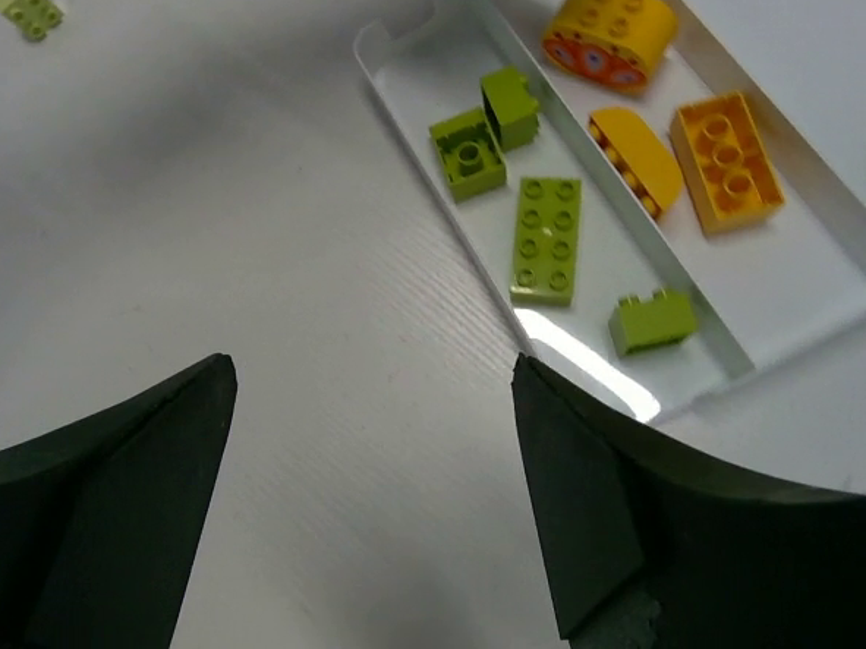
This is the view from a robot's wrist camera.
In this picture, the white tray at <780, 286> is left of the gripper or right?
Right
can u tell if the green brick at <551, 201> is left or right of gripper
Right
How much do the fingers need to go left or right to get in line with the orange lego at <730, 179>?
Right by 16.9 centimetres
Need depth of the green brick at <551, 201> from the camera.
Approx. 29.6 centimetres
